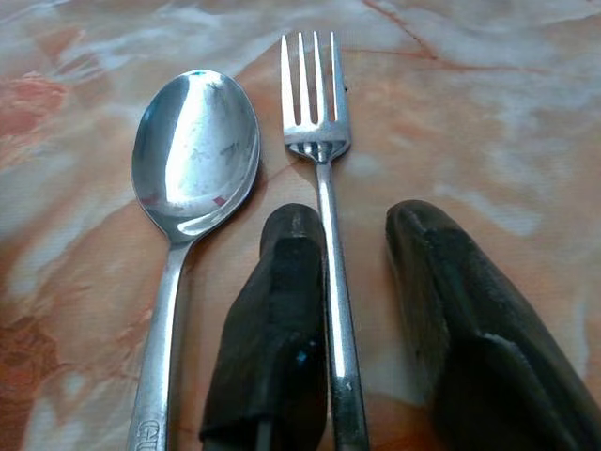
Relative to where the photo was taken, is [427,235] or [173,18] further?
[173,18]

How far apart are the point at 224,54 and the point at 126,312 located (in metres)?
0.115

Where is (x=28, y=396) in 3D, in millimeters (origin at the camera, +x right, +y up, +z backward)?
(-64, -42, -90)

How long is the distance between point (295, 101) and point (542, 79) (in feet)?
0.301

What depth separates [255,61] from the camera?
0.158m

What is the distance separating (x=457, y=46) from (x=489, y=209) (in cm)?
8.3

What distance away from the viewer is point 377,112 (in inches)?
5.37

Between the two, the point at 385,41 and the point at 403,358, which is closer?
the point at 403,358

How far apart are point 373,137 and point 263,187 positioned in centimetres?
4.2

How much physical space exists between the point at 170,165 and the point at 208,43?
84 mm

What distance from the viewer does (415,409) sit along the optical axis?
0.261ft

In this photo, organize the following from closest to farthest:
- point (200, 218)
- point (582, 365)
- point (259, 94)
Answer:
point (582, 365) → point (200, 218) → point (259, 94)

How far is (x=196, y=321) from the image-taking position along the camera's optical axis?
0.098 m

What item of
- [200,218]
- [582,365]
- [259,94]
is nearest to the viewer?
[582,365]

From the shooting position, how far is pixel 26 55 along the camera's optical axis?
18.2 cm

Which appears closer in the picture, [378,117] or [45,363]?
[45,363]

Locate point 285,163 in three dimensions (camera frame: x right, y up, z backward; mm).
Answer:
(-4, 19, -127)

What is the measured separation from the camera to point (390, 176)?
0.395ft

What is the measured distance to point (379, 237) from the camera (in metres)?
0.108

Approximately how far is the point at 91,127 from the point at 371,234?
0.385 ft

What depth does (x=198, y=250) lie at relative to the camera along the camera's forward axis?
0.111 m

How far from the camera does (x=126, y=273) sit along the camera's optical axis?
108 millimetres

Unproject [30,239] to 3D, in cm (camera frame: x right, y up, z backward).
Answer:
(-8.3, -0.5, -11.8)
